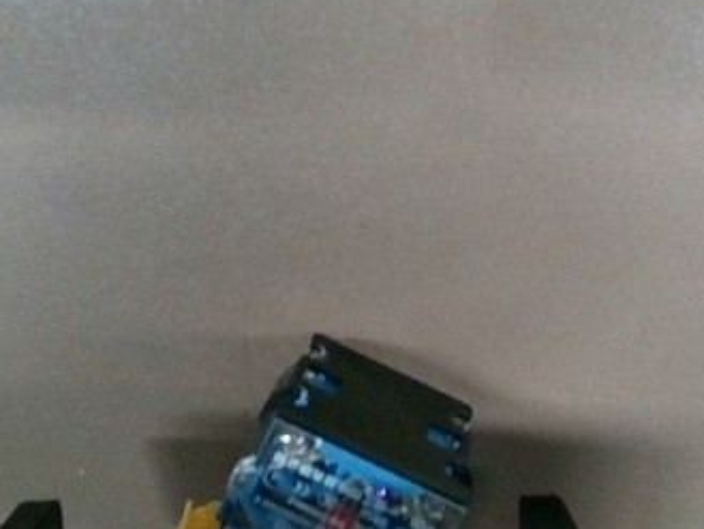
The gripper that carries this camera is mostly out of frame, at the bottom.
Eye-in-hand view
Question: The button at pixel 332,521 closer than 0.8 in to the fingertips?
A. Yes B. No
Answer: B. No

